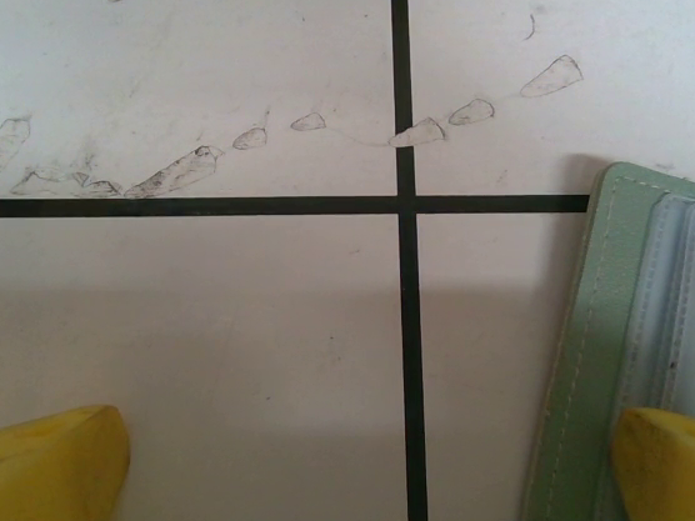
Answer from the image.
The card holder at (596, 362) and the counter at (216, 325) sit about 3.0 inches from each other.
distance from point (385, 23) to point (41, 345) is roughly 3.9 inches
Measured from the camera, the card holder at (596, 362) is 3.7 inches away.
